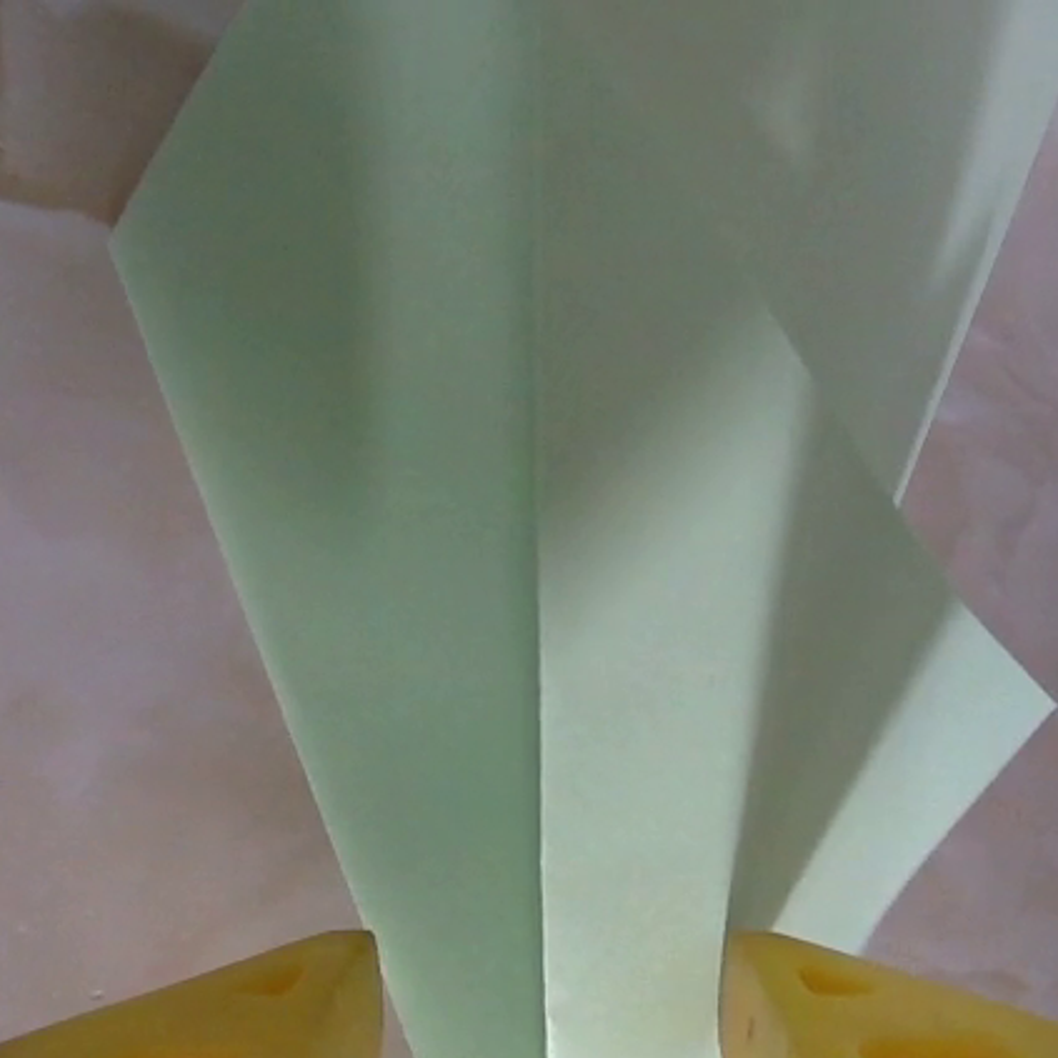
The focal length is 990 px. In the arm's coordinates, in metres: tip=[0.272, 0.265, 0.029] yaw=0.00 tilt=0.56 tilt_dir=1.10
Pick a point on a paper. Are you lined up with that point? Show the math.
Paper: at (629, 669)
Where the gripper would land: (511, 933)
Error right in the picture ≈ 0.014 m
Error up in the picture ≈ 0.029 m
Picture right, in the arm's axes = (cos(yaw), sin(yaw)) = (cos(0.00), sin(0.00)) = (1.000, 0.000)
Picture up, in the arm's axes = (-sin(yaw), cos(yaw)) = (0.000, 1.000)
Move = error right × picture right + error up × picture up = 0.014 × (1.000, 0.000) + 0.029 × (0.000, 1.000) = (0.014, 0.029) m
Goal = tip + move = (0.272, 0.265) + (0.014, 0.029) = (0.286, 0.294) m
Distance to move = √(0.014² + 0.029²) = 0.032 m
Lined up (within 0.02 m)? 0.032 ≥ 0.02, so no
